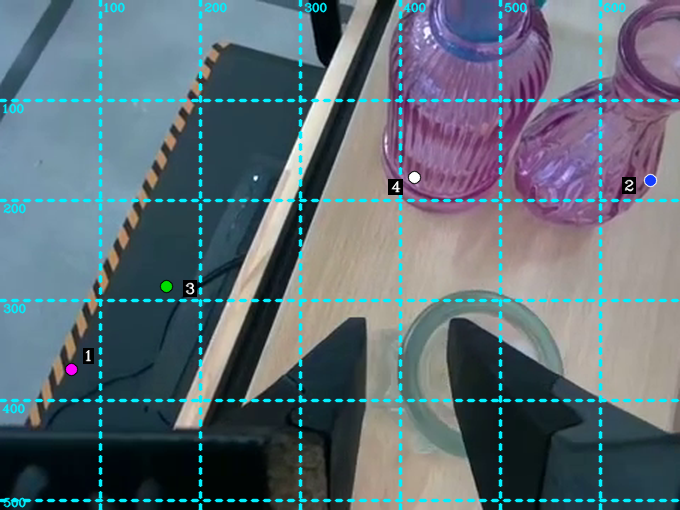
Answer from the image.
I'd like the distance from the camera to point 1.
1.230 m

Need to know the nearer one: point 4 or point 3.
Point 4

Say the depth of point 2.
0.183 m

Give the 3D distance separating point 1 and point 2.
1.372 m

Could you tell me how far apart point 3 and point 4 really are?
1.166 m

